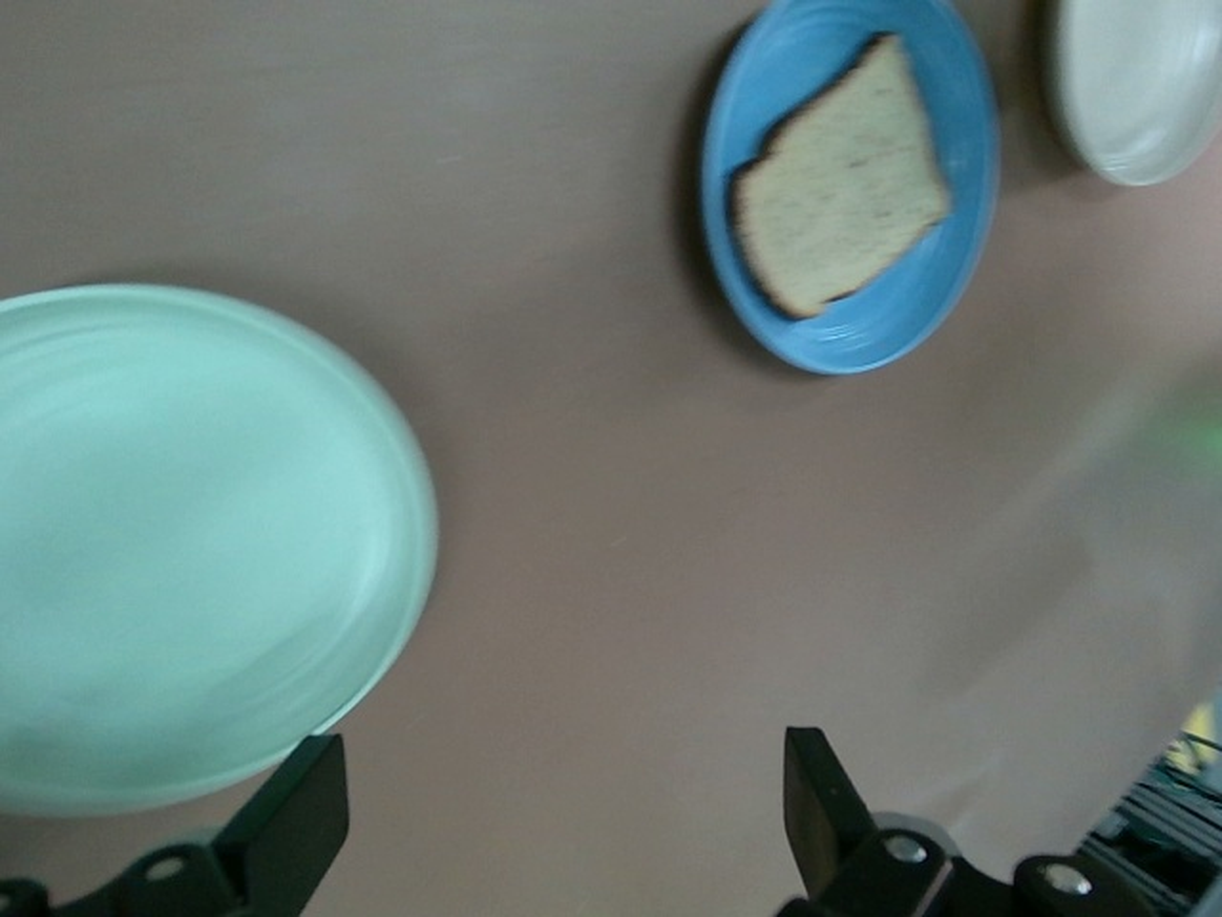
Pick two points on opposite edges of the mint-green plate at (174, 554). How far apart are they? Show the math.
Actual span ≈ 20.0 cm
Edge pixels: (218, 295), (218, 788)
Apparent span = 788 − 295 = 493 px
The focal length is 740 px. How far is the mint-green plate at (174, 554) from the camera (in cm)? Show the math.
Distance = focal length × actual span ÷ apparent span = 740 × 20.0 ÷ 493 = 30.0 cm
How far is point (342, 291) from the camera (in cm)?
30.2
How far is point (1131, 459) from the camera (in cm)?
61.8
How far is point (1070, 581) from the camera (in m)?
0.620
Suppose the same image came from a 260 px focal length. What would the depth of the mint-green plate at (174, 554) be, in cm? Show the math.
Distance = focal length × actual span ÷ apparent span = 260 × 20.0 ÷ 493 = 10.5 cm
